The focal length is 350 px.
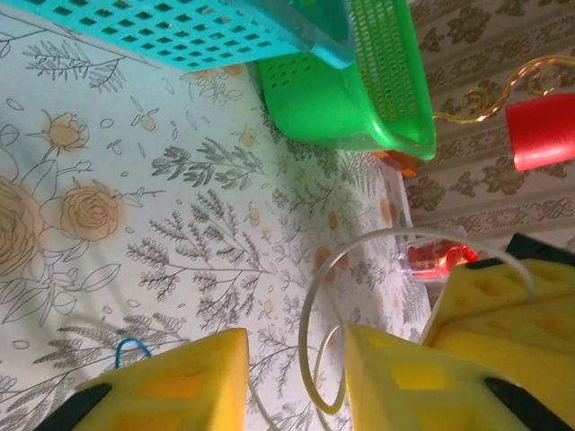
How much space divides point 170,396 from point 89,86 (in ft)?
0.545

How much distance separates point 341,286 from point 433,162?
416 mm

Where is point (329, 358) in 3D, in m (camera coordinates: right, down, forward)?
(0.035, 0.127, 0.312)

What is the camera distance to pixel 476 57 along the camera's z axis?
2.037 ft

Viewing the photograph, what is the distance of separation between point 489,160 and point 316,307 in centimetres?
48.0

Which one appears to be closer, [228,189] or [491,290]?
[491,290]

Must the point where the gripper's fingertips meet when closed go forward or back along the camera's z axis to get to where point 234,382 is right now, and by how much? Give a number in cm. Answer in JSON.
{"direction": "back", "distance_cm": 2.3}

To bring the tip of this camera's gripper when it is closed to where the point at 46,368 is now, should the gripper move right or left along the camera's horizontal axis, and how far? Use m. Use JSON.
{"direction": "left", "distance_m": 0.099}

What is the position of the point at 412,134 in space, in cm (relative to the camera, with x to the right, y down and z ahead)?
(15.0, -10.0, 42.7)

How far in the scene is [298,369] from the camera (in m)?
0.271

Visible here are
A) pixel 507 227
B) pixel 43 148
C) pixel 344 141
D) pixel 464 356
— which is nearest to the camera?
pixel 464 356

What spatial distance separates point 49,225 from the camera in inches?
5.86

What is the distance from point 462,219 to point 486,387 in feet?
2.113

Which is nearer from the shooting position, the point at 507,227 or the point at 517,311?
the point at 517,311

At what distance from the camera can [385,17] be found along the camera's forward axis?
0.447 meters

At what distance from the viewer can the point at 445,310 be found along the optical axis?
93mm

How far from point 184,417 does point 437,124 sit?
701mm

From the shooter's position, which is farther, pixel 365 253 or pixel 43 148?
pixel 365 253

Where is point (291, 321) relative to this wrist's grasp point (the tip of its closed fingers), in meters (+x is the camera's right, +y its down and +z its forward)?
(-0.001, 0.048, 0.182)

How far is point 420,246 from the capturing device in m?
0.522

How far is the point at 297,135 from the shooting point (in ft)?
1.009

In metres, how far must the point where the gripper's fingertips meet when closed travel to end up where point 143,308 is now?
0.114

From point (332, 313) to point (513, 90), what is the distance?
52.7 cm

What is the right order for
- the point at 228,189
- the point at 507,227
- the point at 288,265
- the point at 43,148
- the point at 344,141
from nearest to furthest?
1. the point at 43,148
2. the point at 228,189
3. the point at 288,265
4. the point at 344,141
5. the point at 507,227

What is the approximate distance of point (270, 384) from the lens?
24.3 cm

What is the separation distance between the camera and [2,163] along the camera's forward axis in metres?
0.139

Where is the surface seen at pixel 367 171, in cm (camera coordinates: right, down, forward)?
(10.6, -6.1, 48.6)
